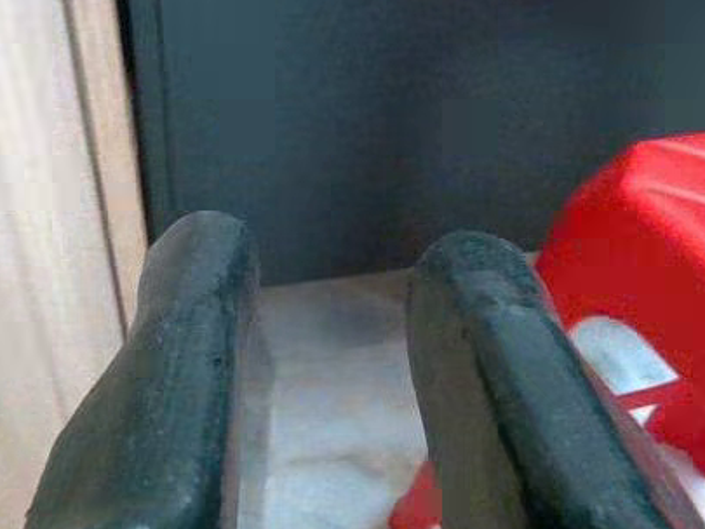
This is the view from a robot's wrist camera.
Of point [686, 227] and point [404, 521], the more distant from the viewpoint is point [404, 521].
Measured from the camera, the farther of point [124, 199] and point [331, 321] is point [331, 321].
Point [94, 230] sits 33.3 centimeters from the camera.
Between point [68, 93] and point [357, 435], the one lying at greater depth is point [357, 435].
